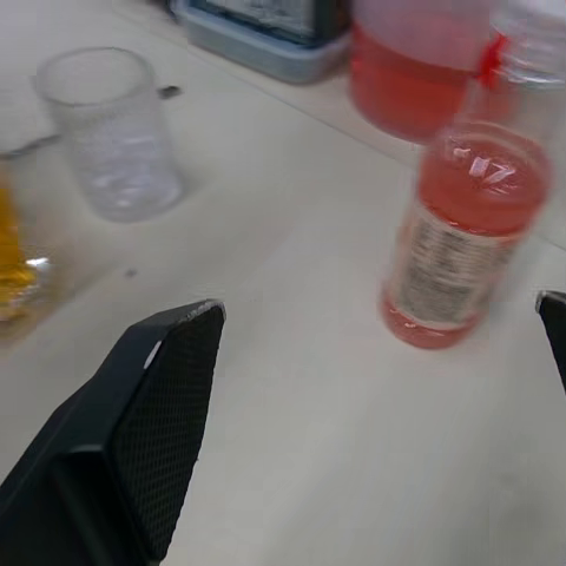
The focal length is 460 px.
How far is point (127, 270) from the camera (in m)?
0.300
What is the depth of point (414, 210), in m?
0.227
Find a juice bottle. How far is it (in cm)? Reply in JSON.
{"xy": [484, 183], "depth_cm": 19.4}
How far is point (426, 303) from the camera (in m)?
0.252
